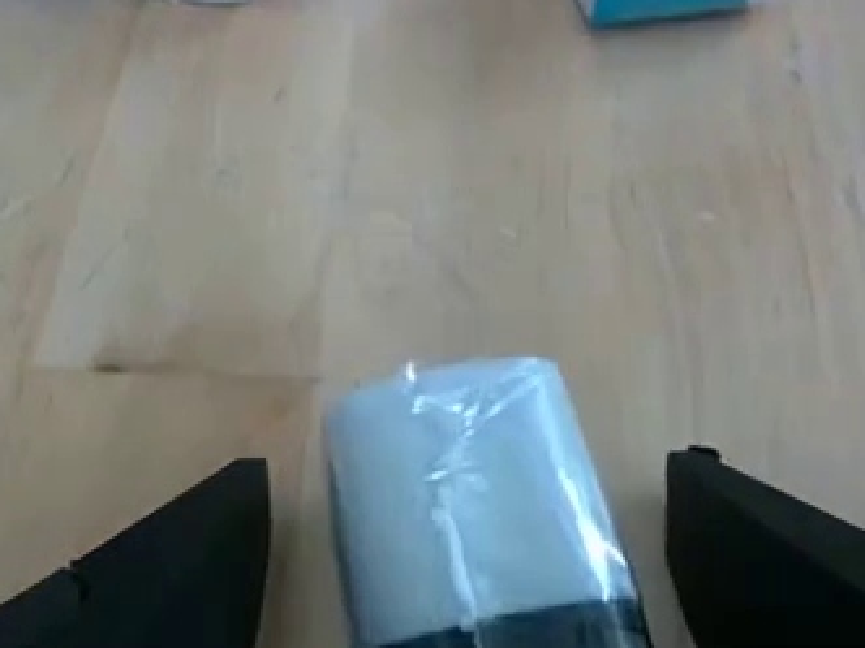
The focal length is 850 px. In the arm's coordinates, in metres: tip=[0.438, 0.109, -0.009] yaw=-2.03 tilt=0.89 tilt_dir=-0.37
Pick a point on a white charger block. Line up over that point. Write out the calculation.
White charger block: at (475, 545)
Spot straight below the gripper: (489, 503)
Gap right in the picture ≈ -0.001 m
Gap up in the picture ≈ -0.013 m
Picture right, in the arm's axes = (cos(yaw), sin(yaw)) = (cos(-2.03), sin(-2.03)) = (-0.443, -0.896)
Picture up, in the arm's axes = (-sin(yaw), cos(yaw)) = (0.896, -0.443)
Move = gap right × picture right + gap up × picture up = -0.001 × (-0.443, -0.896) + (-0.013) × (0.896, -0.443) = (-0.011, 0.007) m
Goal = tip + move = (0.438, 0.109) + (-0.011, 0.007) = (0.427, 0.116) m
Distance to move = √((-0.011)² + 0.007²) = 0.013 m
Lined up to begin with (within 0.02 m)? 0.013 < 0.02, so yes
